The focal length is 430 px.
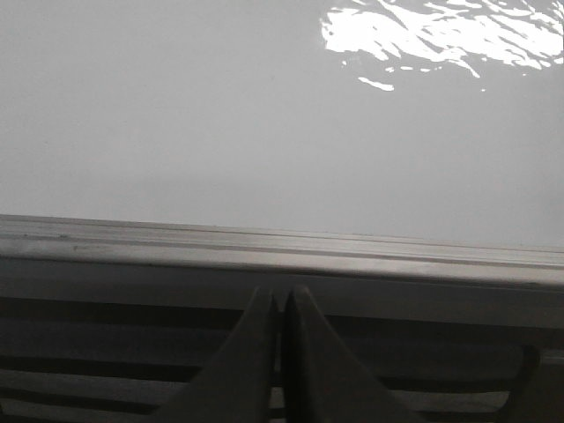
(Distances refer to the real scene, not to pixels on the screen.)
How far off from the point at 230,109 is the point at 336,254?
8.5 cm

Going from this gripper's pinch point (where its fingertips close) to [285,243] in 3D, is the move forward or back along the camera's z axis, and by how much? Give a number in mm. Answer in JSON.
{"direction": "forward", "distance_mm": 84}

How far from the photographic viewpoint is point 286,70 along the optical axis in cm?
21.1

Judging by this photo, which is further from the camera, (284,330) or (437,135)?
(437,135)

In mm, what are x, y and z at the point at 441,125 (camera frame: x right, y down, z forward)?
(77, -33, 211)

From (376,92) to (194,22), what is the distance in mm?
95

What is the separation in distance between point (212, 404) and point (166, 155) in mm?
156

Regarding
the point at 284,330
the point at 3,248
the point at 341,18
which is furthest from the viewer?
the point at 341,18

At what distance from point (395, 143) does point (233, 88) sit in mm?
82

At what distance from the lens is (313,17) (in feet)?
0.702

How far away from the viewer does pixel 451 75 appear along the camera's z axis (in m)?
0.214

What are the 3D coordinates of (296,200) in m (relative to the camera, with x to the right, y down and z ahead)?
(0.007, 0.003, 0.206)

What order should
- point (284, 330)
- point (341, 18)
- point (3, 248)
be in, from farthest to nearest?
point (341, 18) > point (3, 248) > point (284, 330)

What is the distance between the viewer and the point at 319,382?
0.072 m

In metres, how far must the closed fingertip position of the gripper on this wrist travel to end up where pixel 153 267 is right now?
0.090

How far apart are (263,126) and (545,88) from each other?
13.9 cm

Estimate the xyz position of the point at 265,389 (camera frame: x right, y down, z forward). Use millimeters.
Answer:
(-3, 32, 70)

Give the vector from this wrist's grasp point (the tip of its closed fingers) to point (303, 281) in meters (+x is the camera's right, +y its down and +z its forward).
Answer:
(0.010, 0.006, 0.075)

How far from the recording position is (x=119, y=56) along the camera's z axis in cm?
21.0

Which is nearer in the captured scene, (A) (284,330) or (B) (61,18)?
(A) (284,330)

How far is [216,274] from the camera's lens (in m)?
0.189

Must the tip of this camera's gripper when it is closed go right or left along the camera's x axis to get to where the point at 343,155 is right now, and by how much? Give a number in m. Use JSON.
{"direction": "right", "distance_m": 0.030}

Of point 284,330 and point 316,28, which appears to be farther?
point 316,28

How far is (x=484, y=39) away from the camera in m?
0.217

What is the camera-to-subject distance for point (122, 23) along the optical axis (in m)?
0.211

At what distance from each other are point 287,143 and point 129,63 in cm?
8.5

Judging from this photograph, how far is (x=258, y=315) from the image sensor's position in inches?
3.71
